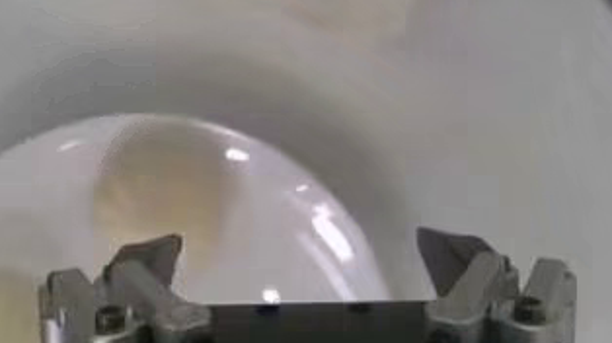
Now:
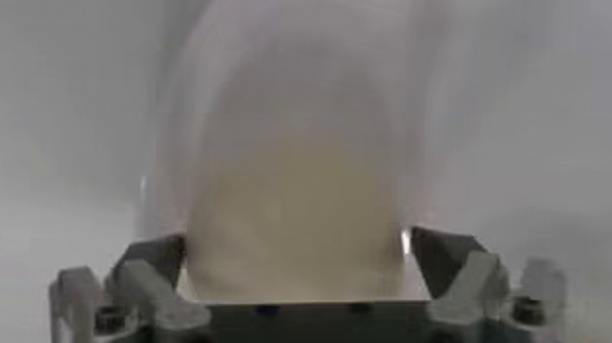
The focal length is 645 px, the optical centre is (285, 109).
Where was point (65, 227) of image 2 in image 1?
out of view
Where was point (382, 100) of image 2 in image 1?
[61, 263]
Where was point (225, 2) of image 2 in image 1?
out of view
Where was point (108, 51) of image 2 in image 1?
out of view
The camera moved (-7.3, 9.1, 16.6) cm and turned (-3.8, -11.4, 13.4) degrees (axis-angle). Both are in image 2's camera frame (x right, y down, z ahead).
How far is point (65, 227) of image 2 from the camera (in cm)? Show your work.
In image 1: out of view, so can't triangulate
Estimated depth ≈ 26.8 cm
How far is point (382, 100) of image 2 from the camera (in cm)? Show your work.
In image 1: (61, 263)
Lens distortion: small
With the camera's turn undone = (61, 263) rotated by (3.8, 11.4, -13.4) degrees = (232, 244)
Shift in x = 232 − 382 = -150 px
Pixels from centre = 232 − 285 = -53 px
Depth = (focal length × move right − pixels from centre × move ahead) / shift = (645 × (-7.3) − (-53) × 16.6) / (-150) = (-4708.5 − (-879.8)) / (-150) = -3828.7 / (-150) = 25.5 cm
